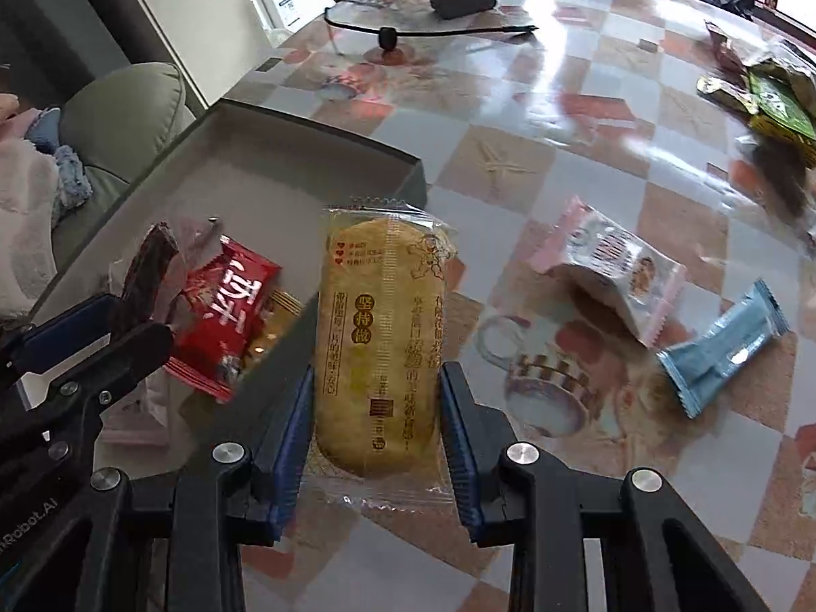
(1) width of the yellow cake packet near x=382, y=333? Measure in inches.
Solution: 1.4 in
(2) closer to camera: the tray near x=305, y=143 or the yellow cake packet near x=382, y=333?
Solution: the yellow cake packet
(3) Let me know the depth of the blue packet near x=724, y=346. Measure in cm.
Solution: 15.2 cm
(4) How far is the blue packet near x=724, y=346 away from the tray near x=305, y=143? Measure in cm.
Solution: 29.1 cm
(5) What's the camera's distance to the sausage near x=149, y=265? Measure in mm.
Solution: 168 mm
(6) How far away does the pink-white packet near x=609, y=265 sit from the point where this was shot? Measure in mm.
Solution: 186 mm
